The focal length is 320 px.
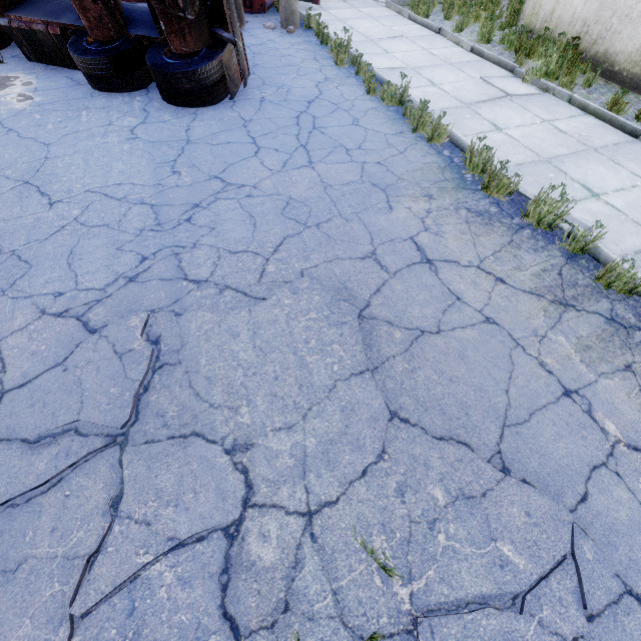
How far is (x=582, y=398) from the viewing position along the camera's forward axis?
8.68ft

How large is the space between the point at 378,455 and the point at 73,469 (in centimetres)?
215

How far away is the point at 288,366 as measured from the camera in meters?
2.69

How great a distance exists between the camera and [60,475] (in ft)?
7.25

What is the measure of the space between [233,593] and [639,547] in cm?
256

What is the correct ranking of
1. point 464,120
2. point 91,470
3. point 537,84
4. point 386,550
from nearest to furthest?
point 386,550, point 91,470, point 464,120, point 537,84

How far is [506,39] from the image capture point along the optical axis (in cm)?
772

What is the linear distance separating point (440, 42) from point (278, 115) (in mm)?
5788

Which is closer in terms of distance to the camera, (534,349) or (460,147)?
(534,349)

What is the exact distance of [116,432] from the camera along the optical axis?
2387mm

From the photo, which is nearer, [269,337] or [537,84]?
[269,337]

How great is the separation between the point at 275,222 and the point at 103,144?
10.5 ft

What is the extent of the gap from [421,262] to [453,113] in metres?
3.99

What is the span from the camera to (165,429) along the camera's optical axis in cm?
241

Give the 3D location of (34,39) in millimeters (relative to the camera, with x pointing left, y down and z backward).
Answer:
(5454, -5359, -6113)

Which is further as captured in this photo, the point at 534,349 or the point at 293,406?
the point at 534,349

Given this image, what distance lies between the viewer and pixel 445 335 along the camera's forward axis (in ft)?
9.75

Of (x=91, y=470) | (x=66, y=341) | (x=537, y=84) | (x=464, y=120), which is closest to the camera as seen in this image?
(x=91, y=470)

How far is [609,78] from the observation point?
6.86 m

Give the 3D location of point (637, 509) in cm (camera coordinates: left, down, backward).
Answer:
(-216, 129, -219)

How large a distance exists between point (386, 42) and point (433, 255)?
7635 mm

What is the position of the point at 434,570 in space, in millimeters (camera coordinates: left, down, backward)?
(-684, 1504, -1929)

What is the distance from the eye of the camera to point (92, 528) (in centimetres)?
202
